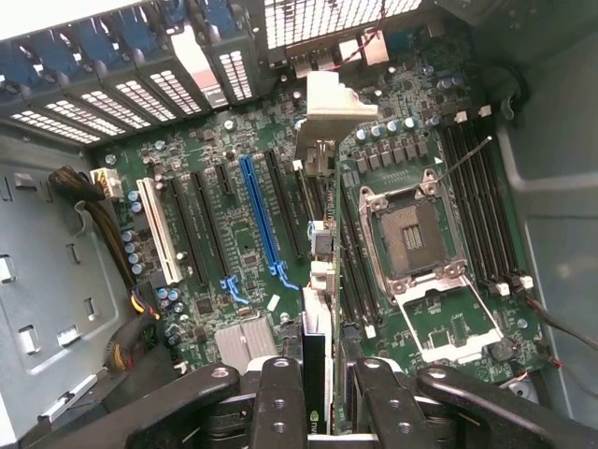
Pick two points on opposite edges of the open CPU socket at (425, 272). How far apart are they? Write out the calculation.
Actual span ≈ 13.9 cm
Opposite edges: (394, 190), (460, 363)
Span in pixels = sqrt((460 - 394)^2 + (363 - 190)^2) = 185 px
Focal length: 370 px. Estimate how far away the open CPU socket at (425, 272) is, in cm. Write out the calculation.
Depth = focal length * actual span / span in pixels = 370 * 13.9 / 185 = 27.8 cm
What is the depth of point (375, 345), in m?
0.312
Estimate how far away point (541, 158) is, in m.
0.270
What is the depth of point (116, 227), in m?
0.296
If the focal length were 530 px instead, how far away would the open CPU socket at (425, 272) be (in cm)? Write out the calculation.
Depth = focal length * actual span / span in pixels = 530 * 13.9 / 185 = 39.8 cm
